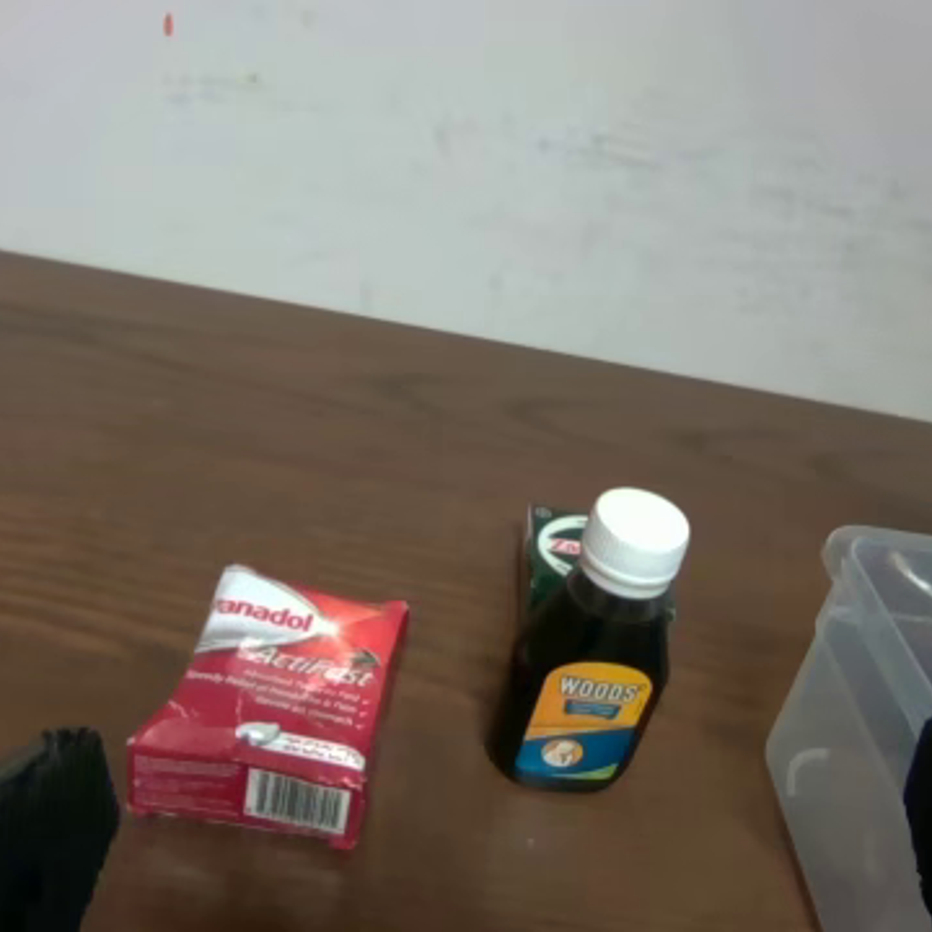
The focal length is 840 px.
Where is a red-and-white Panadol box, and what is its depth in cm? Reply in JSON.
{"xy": [252, 749], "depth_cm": 24.5}
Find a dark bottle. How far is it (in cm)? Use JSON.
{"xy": [591, 648], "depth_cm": 25.8}
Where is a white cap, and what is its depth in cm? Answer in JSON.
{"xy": [635, 534], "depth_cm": 24.5}
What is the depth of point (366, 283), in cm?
58.7
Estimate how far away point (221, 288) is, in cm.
59.0
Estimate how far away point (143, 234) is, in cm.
57.0
